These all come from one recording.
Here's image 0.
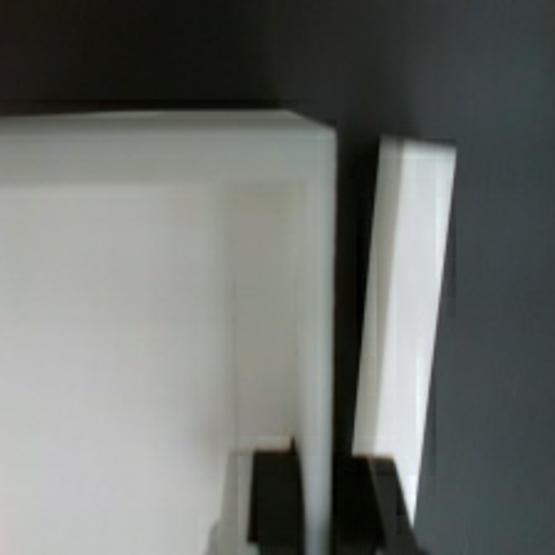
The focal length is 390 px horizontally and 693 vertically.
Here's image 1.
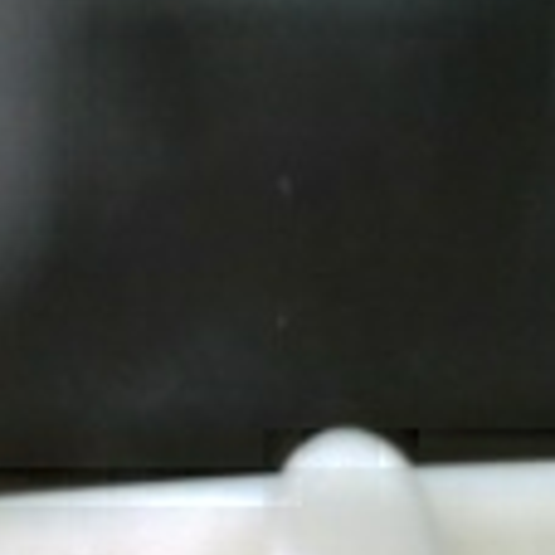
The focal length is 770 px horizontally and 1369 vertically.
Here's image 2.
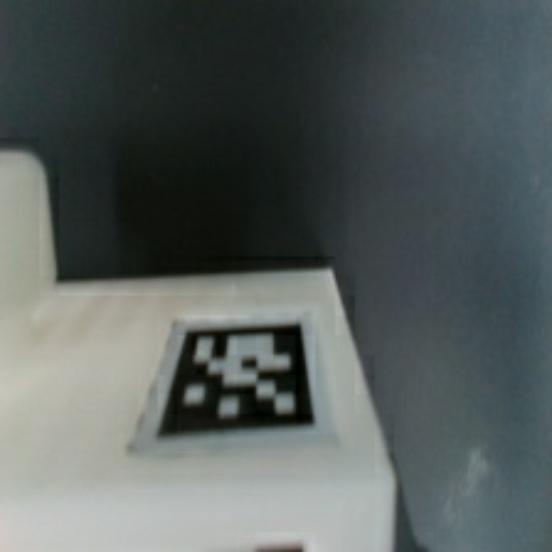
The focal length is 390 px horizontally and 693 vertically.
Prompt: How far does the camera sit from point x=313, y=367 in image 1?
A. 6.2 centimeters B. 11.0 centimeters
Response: B

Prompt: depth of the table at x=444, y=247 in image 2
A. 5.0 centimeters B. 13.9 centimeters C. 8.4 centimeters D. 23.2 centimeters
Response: C

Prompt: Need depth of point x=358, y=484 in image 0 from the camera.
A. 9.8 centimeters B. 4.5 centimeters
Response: A

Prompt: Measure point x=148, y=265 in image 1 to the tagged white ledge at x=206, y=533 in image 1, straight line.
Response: 2.2 centimeters.

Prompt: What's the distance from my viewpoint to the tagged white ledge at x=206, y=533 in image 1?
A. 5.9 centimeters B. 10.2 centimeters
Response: B

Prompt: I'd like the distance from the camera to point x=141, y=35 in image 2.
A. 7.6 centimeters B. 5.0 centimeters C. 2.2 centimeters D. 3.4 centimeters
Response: A

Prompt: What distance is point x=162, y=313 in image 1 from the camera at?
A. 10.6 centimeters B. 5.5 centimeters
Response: A

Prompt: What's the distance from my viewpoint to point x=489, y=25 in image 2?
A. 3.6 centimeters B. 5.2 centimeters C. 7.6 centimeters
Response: C

